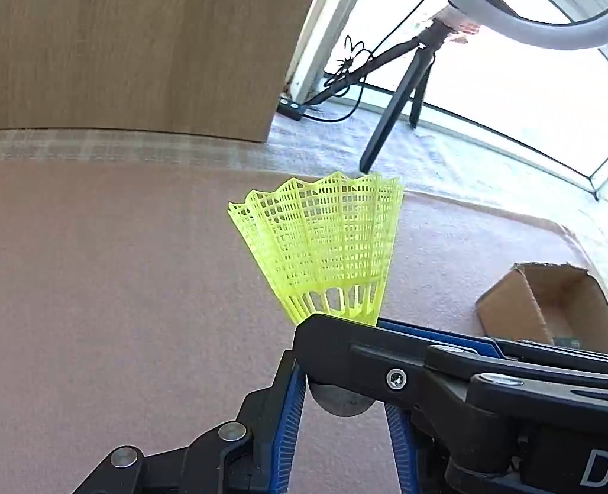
Which one is closer to the lens, the spot at pixel (351, 490) or the spot at pixel (273, 229), in this image? Reply in plain English.
The spot at pixel (273, 229) is the nearer one.
Which is closer to where the photo was taken from, the spot at pixel (35, 189) or the spot at pixel (262, 457)? Reply in plain English.
The spot at pixel (262, 457) is nearer.
Please tell me the depth of the spot at pixel (423, 7) as seen from the camera. (in millimetres) Reply in plain English.
The camera is 359 millimeters from the spot at pixel (423, 7).
Judge whether the spot at pixel (550, 87) lies more than 400 millimeters away from the camera. Write 1 for yes and 0 for no.
1
